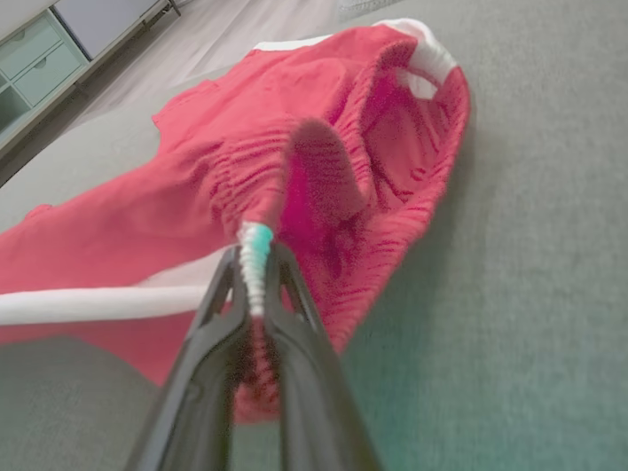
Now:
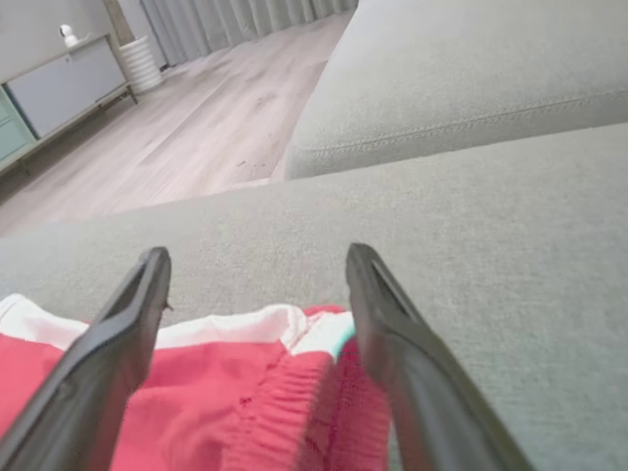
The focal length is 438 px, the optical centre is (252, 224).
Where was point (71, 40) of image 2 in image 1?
out of view
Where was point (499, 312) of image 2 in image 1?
[509, 55]
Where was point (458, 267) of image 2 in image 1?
[478, 36]
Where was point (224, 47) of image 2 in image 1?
out of view
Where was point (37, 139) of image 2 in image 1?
[90, 61]
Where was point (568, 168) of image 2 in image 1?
out of view
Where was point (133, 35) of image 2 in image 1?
out of view
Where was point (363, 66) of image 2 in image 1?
out of view
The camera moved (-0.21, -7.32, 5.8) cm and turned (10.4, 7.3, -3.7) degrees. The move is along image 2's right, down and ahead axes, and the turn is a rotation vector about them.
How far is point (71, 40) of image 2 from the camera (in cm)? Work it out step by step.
In image 1: out of view, so can't triangulate
Depth by eye ≈ 280.3 cm
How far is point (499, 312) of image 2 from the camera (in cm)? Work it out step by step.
In image 1: (509, 55)
Lens distortion: small
Corrected for the turn = (509, 55) rotated by (-10.4, -7.3, 3.7) degrees = (436, 162)
Shift in y = 162 − 312 = -150 px
Pixels from centre = 162 − 224 = -62 px
Depth = (focal length × move down − pixels from centre × move ahead) ÷ shift = (438 × (-7.32) − (-62) × 5.8) ÷ (-150) = (-3206.16 − (-359.6)) ÷ (-150) = -2846.56 ÷ (-150) = 19.0 cm
